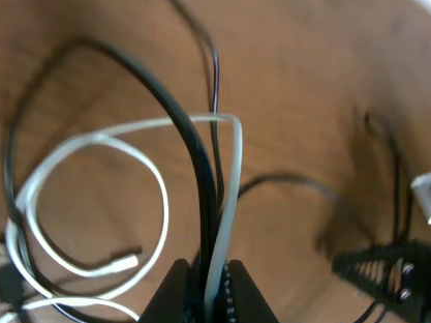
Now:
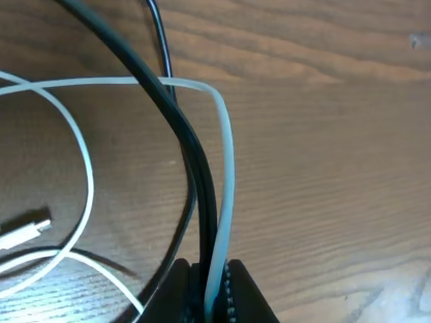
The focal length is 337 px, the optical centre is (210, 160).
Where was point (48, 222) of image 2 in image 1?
[140, 254]
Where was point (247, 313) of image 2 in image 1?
on the gripper
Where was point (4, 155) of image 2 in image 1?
[124, 206]
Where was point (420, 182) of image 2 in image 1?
hidden
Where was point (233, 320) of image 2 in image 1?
on the gripper
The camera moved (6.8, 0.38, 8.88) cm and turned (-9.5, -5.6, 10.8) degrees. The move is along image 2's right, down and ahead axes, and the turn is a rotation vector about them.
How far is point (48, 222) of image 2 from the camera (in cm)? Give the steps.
Same point in image 1: (140, 254)
Lens distortion: small
With the camera's turn undone = (140, 254) rotated by (9.5, 5.6, -10.8) degrees = (188, 203)
Shift in x = 188 - 48 = 140 px
Pixels from centre = 188 - 210 = -22 px
Depth = (focal length * move right - pixels from centre * move ahead) / shift = (337 * 6.8 - (-22) * 8.88) / 140 = (2291.6 - (-195.36)) / 140 = 2486.96 / 140 = 17.8 cm
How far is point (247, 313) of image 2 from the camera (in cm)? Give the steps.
Same point in image 1: it moves with the camera, so can't triangulate
Depth ≈ 6.5 cm
